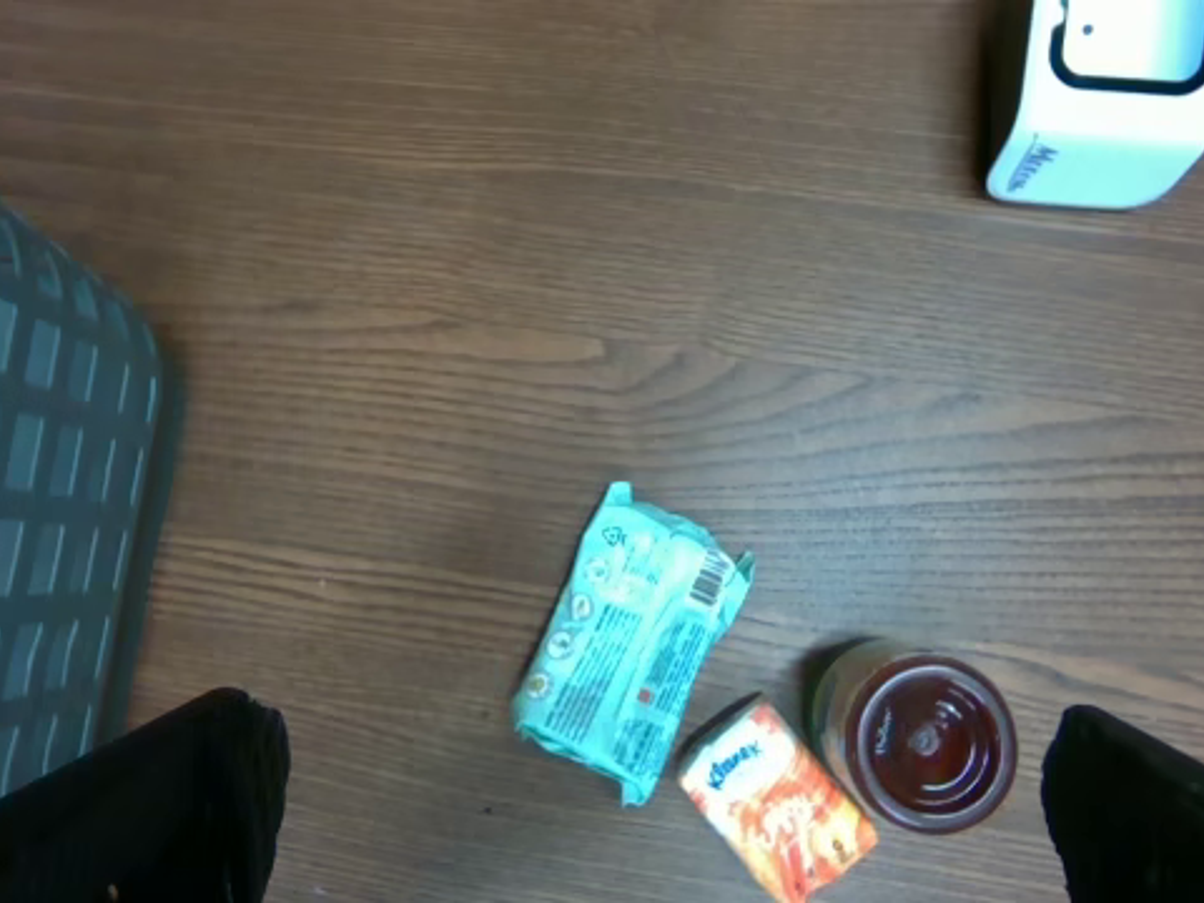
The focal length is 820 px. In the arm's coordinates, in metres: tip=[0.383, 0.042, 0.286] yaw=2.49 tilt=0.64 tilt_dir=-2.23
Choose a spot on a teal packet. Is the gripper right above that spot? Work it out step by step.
Teal packet: at (650, 598)
Spot straight below the gripper: (649, 641)
Gap right in the image ≈ 0.000 m
Gap up in the image ≈ 0.019 m
Image right, in the arm's axes = (cos(yaw), sin(yaw)) = (cos(2.49), sin(2.49)) = (-0.795, 0.606)
Image up, in the arm's axes = (-sin(yaw), cos(yaw)) = (-0.606, -0.795)
Move = gap right × image right + gap up × image up = 0.000 × (-0.795, 0.606) + 0.019 × (-0.606, -0.795) = (-0.012, -0.015) m
Goal = tip + move = (0.383, 0.042) + (-0.012, -0.015) = (0.371, 0.027) m
Length of the move = √((-0.012)² + (-0.015)²) = 0.019 m
Lined up (within 0.02 m)? 0.019 < 0.02, so yes
